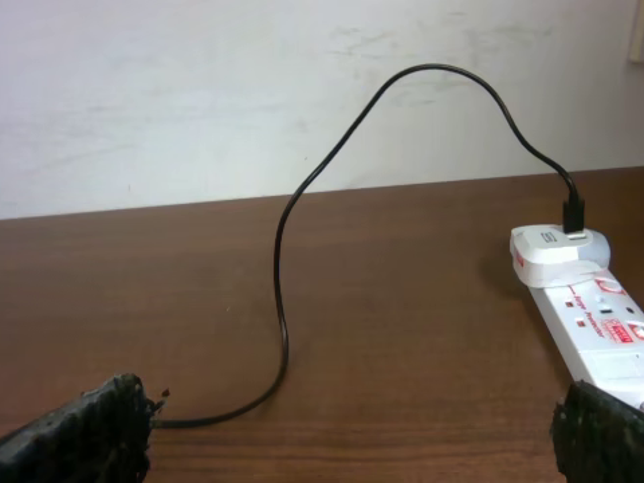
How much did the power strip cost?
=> The photo doesn't show what the power strip cost, so I can't tell.
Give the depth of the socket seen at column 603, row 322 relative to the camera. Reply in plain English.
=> The depth is 29.1 centimetres.
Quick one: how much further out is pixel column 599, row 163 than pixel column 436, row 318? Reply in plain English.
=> The gap is 21.2 centimetres.
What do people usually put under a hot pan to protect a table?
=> A trivet
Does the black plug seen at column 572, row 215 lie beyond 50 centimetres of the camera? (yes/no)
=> no
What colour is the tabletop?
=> The tabletop is brown.
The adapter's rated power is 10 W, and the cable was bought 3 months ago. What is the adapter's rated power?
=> The adapter's rated power is 10 W.
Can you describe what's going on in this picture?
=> A black cable arches up from a white adapter on a power strip and curves down across a brown wooden surface. Dark gripper fingers show at the bottom corners, and the cable's other end is by the left one. Behind it all is a pale wall with some scuff marks.
